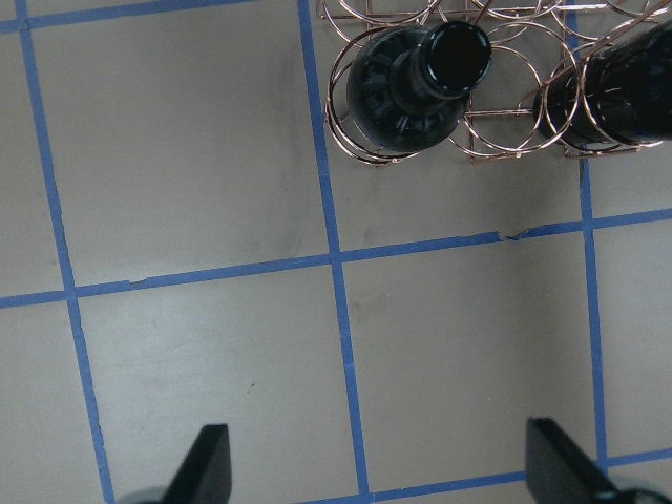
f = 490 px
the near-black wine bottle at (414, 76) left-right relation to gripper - Right
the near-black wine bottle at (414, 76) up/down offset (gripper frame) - Up 13.0 cm
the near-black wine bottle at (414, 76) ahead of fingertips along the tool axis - 6.1 cm
